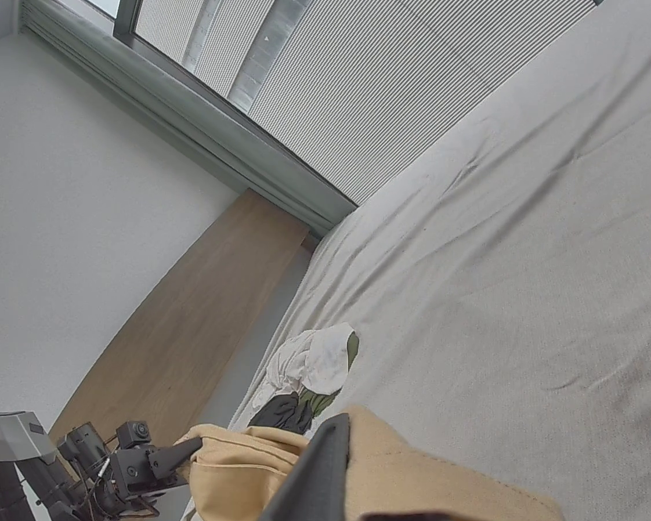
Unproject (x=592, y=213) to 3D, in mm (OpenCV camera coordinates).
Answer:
(301, -55, 263)

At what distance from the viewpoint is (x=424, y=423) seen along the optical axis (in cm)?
31.4

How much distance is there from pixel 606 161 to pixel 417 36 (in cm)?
94.1

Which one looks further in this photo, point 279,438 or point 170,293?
point 170,293

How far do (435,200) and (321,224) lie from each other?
892mm

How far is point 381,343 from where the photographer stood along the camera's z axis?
50.5 cm

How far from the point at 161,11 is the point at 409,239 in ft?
5.416

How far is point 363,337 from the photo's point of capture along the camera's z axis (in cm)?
57.2

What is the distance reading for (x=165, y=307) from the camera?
1.046 m

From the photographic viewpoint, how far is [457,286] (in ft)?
1.364

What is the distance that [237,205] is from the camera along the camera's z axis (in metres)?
1.426

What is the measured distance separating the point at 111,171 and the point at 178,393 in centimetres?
103.4

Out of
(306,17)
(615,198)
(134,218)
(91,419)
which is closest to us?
(615,198)

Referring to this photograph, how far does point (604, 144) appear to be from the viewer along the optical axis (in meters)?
0.289

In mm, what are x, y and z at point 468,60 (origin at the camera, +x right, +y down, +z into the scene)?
(506, -731, 893)

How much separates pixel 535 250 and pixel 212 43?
61.30 inches

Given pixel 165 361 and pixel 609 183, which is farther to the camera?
pixel 165 361

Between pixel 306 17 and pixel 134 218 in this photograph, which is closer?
pixel 306 17

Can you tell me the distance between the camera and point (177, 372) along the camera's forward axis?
95.6cm

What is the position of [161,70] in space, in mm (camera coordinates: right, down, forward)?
(-794, -893, 1196)

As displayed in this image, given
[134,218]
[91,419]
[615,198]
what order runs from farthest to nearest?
[134,218]
[91,419]
[615,198]

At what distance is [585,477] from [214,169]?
1680 millimetres

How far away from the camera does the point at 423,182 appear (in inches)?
32.75
